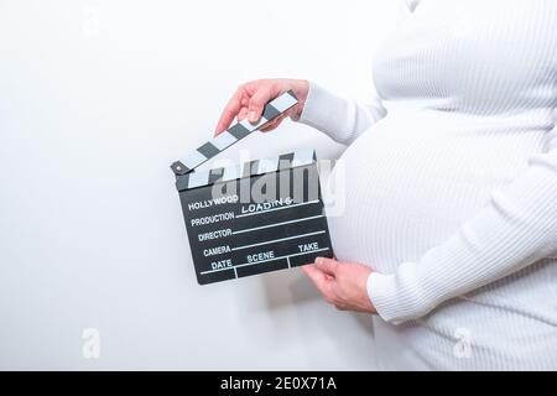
Estimate the physical length of the black and white striped clapper stick at (234, 134) from the picture. I need it in inches. Leave out the unit. 7.1
I want to know how far the black and white striped clapper stick at (234, 134) is from the camera. I need it in inches. Leave out the unit. 39.5
